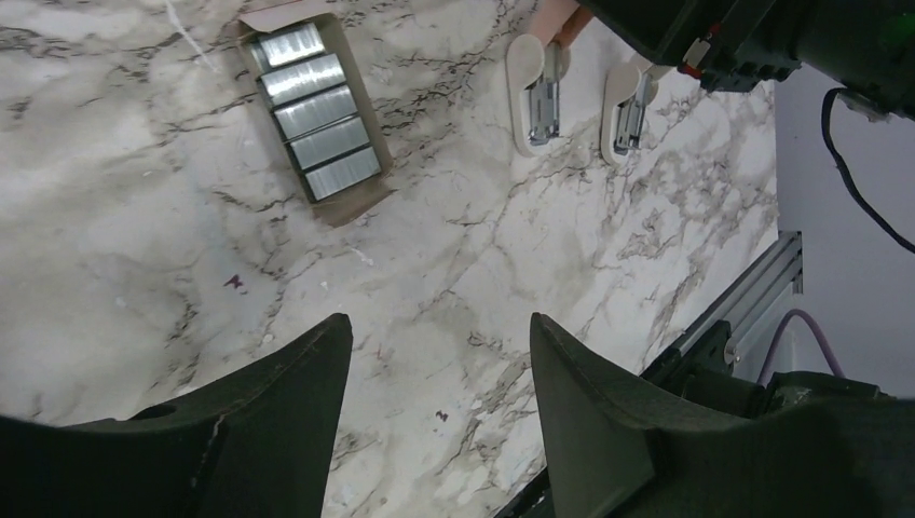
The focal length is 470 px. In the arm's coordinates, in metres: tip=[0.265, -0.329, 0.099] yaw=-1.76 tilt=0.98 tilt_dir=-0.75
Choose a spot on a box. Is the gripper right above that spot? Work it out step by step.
Box: pixel (344, 205)
Where the gripper would land: (327, 292)
Gap right in the picture ≈ 0.004 m
Gap up in the picture ≈ 0.038 m
Picture right, in the arm's axes = (cos(yaw), sin(yaw)) = (cos(-1.76), sin(-1.76)) = (-0.188, -0.982)
Picture up, in the arm's axes = (-sin(yaw), cos(yaw)) = (0.982, -0.188)
Move = gap right × picture right + gap up × picture up = 0.004 × (-0.188, -0.982) + 0.038 × (0.982, -0.188) = (0.037, -0.011) m
Goal = tip + move = (0.265, -0.329) + (0.037, -0.011) = (0.302, -0.340) m
Length of the move = √(0.037² + (-0.011)²) = 0.039 m
Lined up (within 0.02 m)? 0.039 ≥ 0.02, so no
